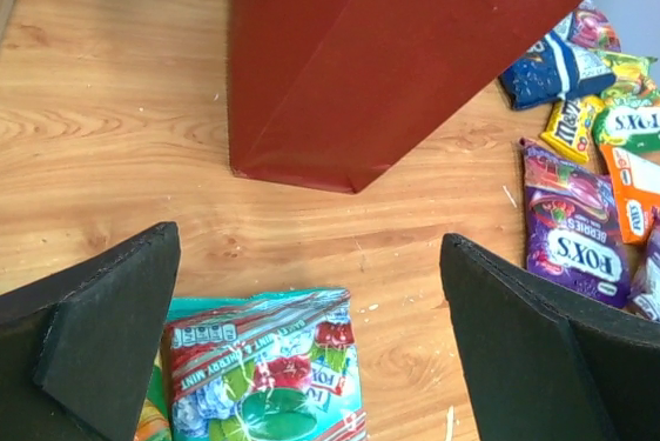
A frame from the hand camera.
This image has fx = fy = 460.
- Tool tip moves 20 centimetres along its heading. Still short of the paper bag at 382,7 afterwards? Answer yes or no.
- no
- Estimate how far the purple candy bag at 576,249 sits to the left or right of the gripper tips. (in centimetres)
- Approximately 26.5 centimetres to the right.
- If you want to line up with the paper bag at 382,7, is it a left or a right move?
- Pretty sure it's right.
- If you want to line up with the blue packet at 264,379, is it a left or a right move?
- Left, that's it.
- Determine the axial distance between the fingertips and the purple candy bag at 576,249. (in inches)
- 6.6 inches in the pointing direction.
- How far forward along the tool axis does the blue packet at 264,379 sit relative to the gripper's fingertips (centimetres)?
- 0.8 centimetres more.
